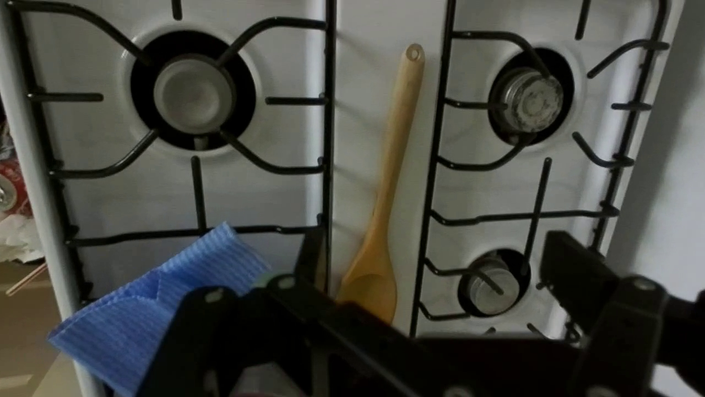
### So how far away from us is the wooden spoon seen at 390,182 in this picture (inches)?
15.3in

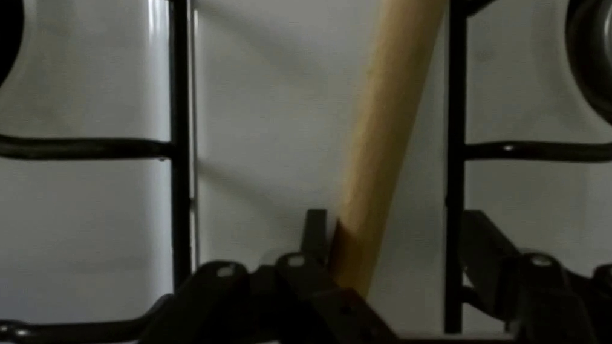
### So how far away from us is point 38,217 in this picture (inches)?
7.1in

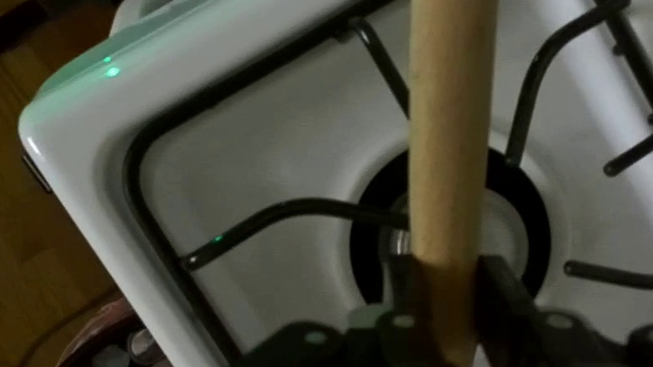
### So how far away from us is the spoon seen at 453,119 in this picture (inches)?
5.7in

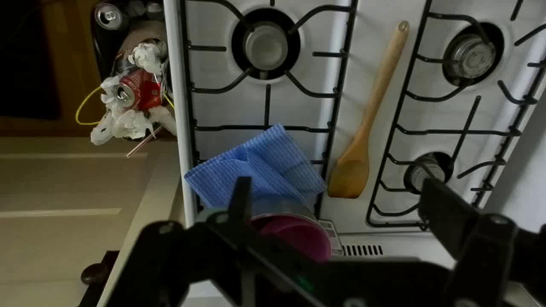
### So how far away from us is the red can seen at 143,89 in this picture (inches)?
26.4in

